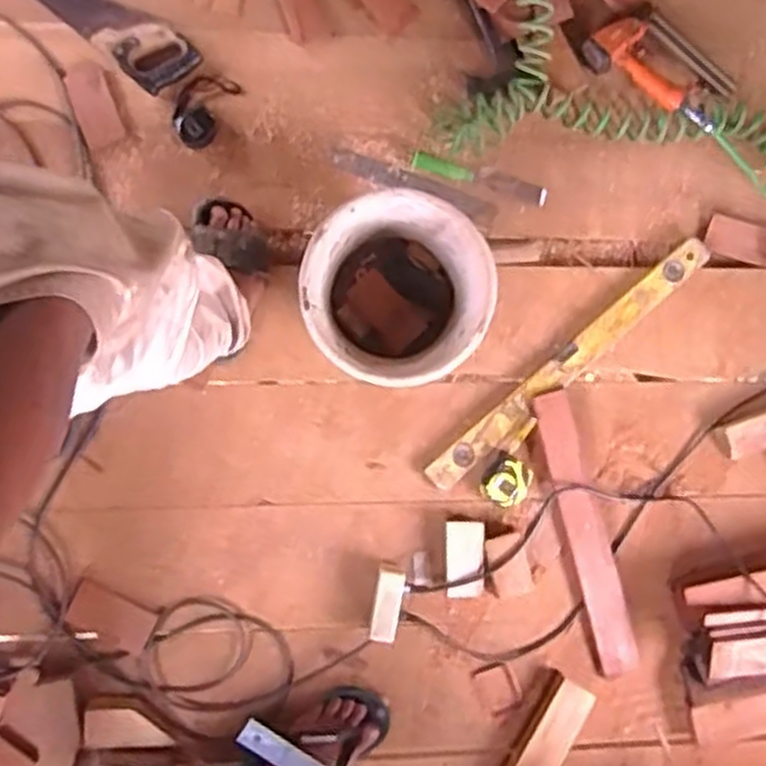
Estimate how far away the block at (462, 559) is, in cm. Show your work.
Edges: (464, 520), (464, 598)
True span ≈ 12.8 cm
Span in the image = 598 − 520 = 78 px
Focal length ≈ 800 px
Distance from the camera = focal length × true span / span in the image = 800 × 12.8 / 78 = 131.3 cm
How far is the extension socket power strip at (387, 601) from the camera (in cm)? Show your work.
Edges: (396, 570), (380, 644)
True span ≈ 12.0 cm
Span in the image = √((396 − 380)² + (644 − 570)²) = 76 px
Distance from the camera = focal length × true span / span in the image = 800 × 12.0 / 76 = 126.3 cm
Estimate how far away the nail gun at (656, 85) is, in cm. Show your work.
Edges: (595, 29), (716, 125)
True span ≈ 27.8 cm
Span in the image = √((716 − 595)² + (125 − 29)²) = 154 px
Distance from the camera = focal length × true span / span in the image = 800 × 27.8 / 154 = 144.4 cm
